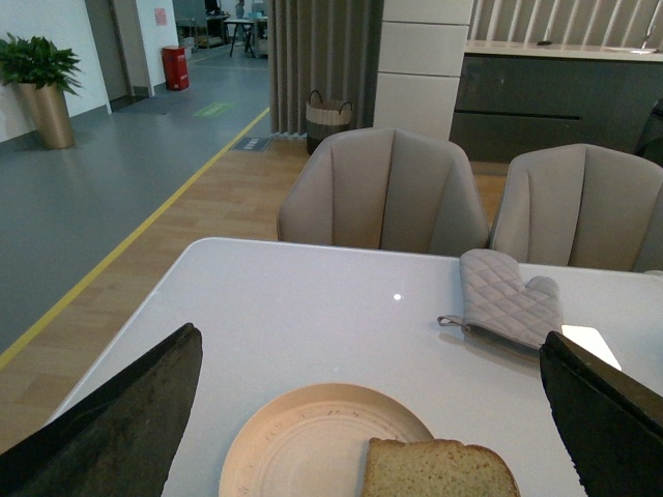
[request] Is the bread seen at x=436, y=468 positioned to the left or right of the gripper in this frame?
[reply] right
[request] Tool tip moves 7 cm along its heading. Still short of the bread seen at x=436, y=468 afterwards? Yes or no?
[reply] yes
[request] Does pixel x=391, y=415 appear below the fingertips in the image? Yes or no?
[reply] yes
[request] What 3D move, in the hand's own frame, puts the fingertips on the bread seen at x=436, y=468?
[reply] right by 9.1 cm; down by 30.1 cm; forward by 15.8 cm
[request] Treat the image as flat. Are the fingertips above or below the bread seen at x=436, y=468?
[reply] above
